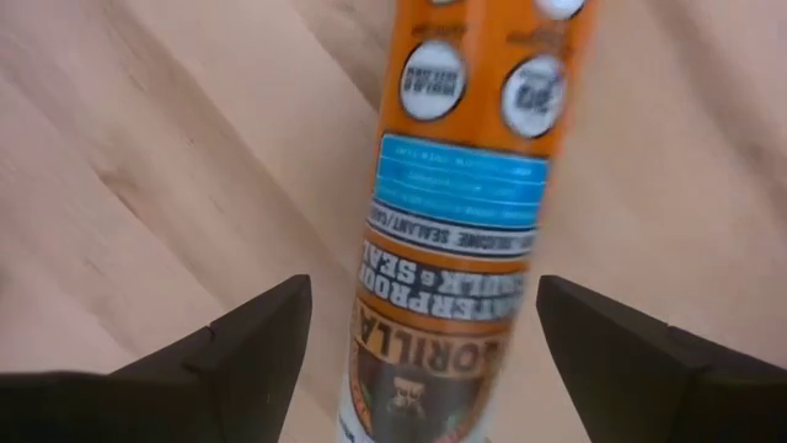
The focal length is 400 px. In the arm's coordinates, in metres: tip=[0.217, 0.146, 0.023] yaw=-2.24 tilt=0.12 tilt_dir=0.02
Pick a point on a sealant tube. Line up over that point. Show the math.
Sealant tube: at (461, 196)
Going straight down, the gripper lands at: (428, 293)
Gap right in the image ≈ 0.006 m
Gap up in the image ≈ 0.030 m
Image right, in the arm's axes = (cos(yaw), sin(yaw)) = (cos(-2.24), sin(-2.24)) = (-0.620, -0.784)
Image up, in the arm's axes = (-sin(yaw), cos(yaw)) = (0.784, -0.620)
Move = gap right · image right + gap up · image up = 0.006 · (-0.620, -0.784) + 0.030 · (0.784, -0.620) = (0.020, -0.023) m
Goal = tip + move = (0.217, 0.146) + (0.020, -0.023) = (0.237, 0.123) m
Length of the move = √(0.020² + (-0.023)²) = 0.030 m
Already lined up (within 0.02 m)? 0.030 ≥ 0.02, so no
